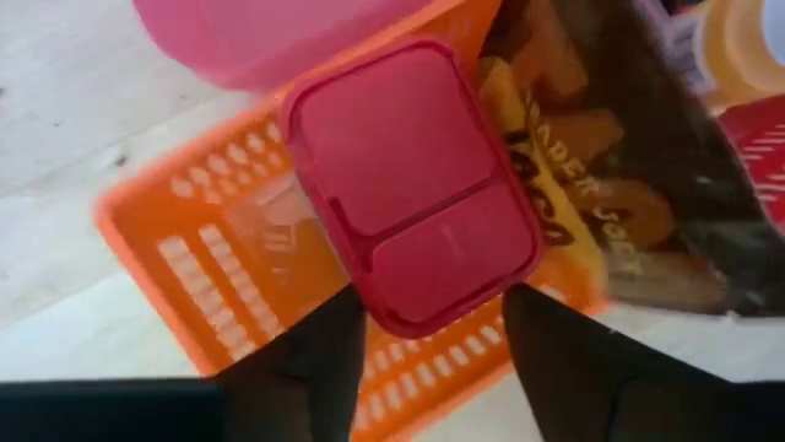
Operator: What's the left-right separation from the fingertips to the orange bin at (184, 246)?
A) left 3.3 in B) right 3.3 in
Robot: A)
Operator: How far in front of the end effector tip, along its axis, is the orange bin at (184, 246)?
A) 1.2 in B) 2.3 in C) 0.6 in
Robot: A)
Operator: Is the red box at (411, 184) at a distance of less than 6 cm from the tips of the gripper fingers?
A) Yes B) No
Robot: A)
